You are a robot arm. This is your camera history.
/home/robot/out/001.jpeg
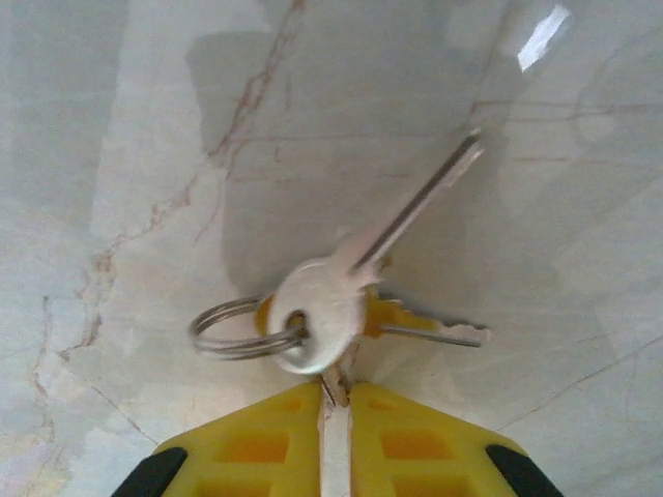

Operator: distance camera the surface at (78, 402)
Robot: 99 millimetres.
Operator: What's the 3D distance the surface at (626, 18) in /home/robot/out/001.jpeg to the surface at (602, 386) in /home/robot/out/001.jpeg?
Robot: 73 millimetres.
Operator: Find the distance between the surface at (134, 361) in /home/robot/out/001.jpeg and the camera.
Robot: 87 millimetres.
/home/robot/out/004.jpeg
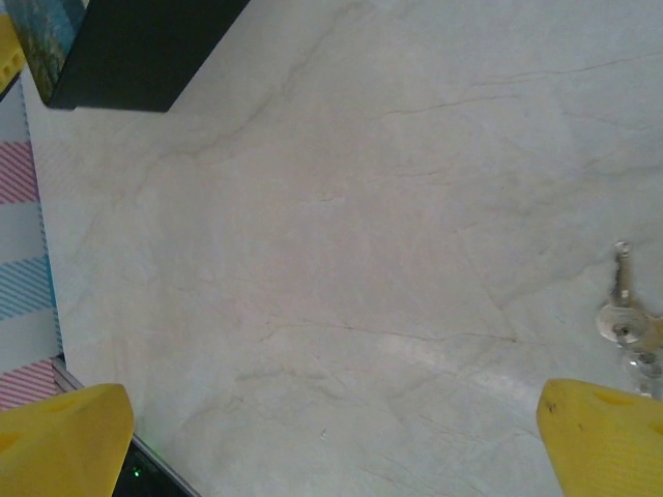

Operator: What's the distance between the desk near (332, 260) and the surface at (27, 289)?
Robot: 604 millimetres.
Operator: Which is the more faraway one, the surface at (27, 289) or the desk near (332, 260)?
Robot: The surface at (27, 289).
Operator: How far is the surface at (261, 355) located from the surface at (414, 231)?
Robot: 167 millimetres.
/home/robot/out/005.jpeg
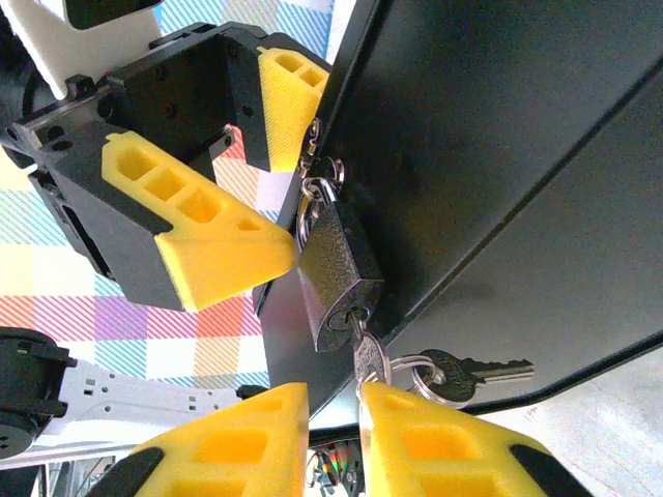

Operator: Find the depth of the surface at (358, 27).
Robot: 116 millimetres.
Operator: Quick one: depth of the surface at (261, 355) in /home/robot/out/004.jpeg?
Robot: 314 millimetres.
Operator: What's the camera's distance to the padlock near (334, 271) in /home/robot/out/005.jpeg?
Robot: 110 millimetres.
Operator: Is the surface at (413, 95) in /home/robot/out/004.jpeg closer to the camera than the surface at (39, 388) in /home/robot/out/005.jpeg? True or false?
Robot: True.
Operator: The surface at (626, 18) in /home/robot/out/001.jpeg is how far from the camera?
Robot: 41 millimetres.
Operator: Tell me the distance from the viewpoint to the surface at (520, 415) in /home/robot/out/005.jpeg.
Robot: 272 millimetres.
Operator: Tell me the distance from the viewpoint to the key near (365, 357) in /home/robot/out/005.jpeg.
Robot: 106 millimetres.
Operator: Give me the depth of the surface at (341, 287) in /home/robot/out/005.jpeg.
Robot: 106 millimetres.
